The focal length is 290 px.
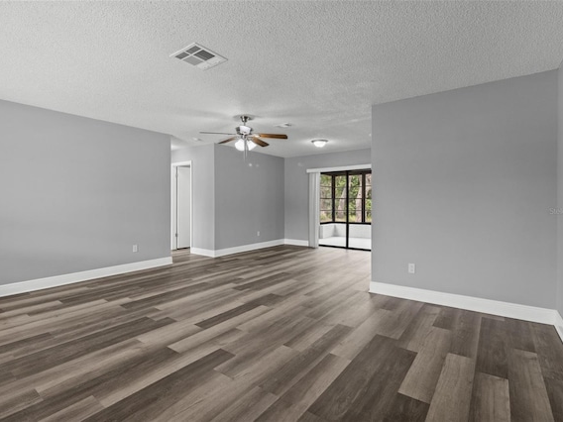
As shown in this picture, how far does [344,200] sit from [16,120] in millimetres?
7873

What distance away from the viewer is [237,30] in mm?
2348

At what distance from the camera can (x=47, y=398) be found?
5.86 feet

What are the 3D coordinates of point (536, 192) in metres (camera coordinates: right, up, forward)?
(2.68, 0.19, 3.23)

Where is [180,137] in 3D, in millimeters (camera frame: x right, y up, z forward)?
(-2124, 1555, 6075)

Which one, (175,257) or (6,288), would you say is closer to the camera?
(6,288)

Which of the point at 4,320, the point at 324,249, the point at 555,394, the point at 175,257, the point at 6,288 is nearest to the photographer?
the point at 555,394

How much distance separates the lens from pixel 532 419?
176cm

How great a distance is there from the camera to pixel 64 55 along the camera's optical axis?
2.68m

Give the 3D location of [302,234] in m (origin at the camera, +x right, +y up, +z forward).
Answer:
(0.61, -0.68, 8.62)

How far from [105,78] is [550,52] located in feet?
14.5

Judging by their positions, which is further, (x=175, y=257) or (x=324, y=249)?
(x=324, y=249)

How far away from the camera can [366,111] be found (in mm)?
4497

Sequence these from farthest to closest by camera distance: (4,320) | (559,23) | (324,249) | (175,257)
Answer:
(324,249)
(175,257)
(4,320)
(559,23)

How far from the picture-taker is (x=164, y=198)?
228 inches

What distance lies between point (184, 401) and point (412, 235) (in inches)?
127

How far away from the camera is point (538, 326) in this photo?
122 inches

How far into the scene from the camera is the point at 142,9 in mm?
2070

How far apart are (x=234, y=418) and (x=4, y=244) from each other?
4.11 m

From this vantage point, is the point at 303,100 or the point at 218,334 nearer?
the point at 218,334

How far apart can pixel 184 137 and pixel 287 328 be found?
15.3 ft

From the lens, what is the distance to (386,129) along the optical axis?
4.09 m

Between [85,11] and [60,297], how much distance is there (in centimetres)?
344
